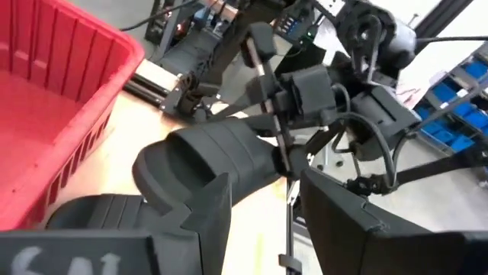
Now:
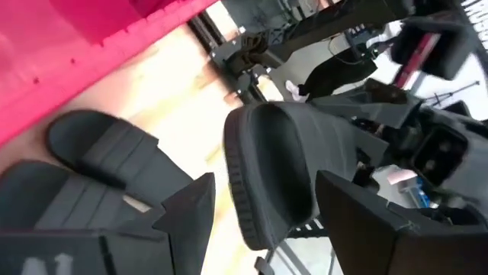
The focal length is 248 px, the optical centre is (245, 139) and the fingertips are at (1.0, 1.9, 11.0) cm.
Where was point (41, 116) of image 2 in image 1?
[27, 209]
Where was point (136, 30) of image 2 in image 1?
[76, 122]
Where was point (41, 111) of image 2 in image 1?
[25, 208]
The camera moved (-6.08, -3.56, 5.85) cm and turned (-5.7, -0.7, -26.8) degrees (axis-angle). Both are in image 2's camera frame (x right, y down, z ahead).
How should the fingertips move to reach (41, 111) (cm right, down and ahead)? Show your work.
In image 1: (25, 208)
Lens distortion: small
With the camera's turn undone = (25, 208) rotated by (5.7, 0.7, 26.8) degrees = (29, 79)
Disparity in y = 79 - 111 = -32 px
Pixels from centre = 79 - 139 = -60 px
Depth = (focal length * move down - pixels from centre * move ahead) / disparity = (248 * (-3.56) - (-60) * 5.85) / (-32) = (-882.88 - (-351)) / (-32) = -531.88 / (-32) = 16.6 cm
Right of the camera ~ -13.9 cm
Down from the camera ~ -1.9 cm
From the fingertips = (right, down, depth) - fingertips = (-13.9, -1.9, 16.6) - (1.0, 1.9, 11.0) = (-14.9, -3.8, 5.6) cm
Would the fingertips close on that exact spot? no
